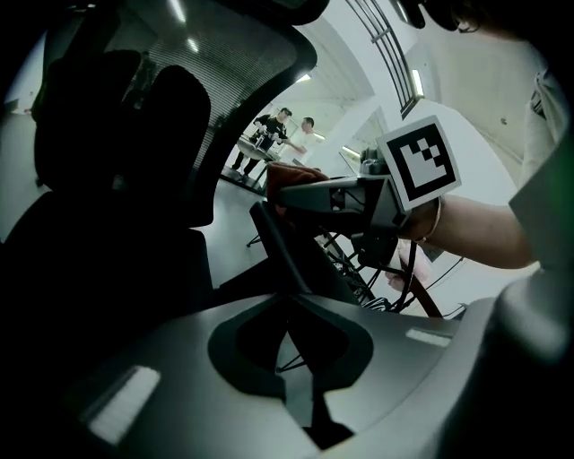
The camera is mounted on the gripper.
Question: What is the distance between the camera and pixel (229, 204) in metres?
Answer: Approximately 1.31 m

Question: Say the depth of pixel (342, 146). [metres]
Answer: Approximately 1.80 m

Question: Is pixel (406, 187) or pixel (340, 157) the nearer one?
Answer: Pixel (406, 187)

